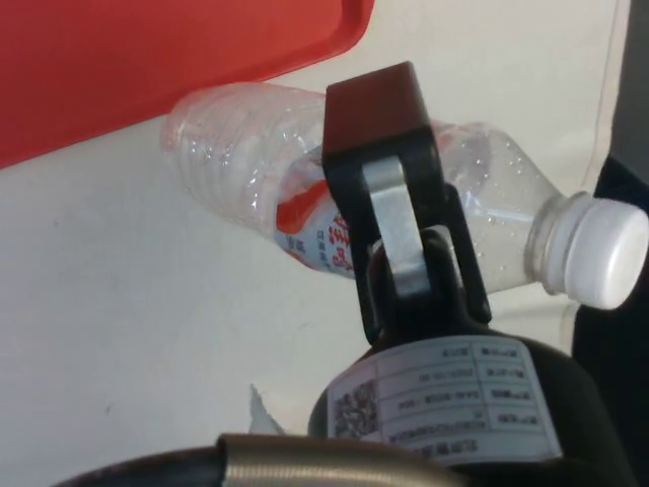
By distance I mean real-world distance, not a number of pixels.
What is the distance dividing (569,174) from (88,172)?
0.475 meters

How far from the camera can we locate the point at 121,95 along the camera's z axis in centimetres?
46.0

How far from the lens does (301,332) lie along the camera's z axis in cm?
68.7

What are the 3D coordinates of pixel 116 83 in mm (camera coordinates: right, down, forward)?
(-154, -125, 454)

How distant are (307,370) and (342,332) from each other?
0.068 metres

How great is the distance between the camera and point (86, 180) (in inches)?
19.59

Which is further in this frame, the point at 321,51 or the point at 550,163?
the point at 550,163

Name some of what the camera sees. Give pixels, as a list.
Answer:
- bottle (244,152)

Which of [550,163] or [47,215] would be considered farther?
[550,163]

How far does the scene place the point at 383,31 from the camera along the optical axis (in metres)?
0.495

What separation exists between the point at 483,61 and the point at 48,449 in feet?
1.970

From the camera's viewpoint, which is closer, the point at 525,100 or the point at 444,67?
the point at 444,67

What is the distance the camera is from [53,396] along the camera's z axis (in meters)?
0.633

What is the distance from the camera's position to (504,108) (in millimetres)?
576

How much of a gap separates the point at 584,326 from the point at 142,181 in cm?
62.0

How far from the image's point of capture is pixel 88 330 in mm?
594

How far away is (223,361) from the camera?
67.8 cm

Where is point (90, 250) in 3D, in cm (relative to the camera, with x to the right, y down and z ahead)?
(-20.5, -0.4, 53.9)
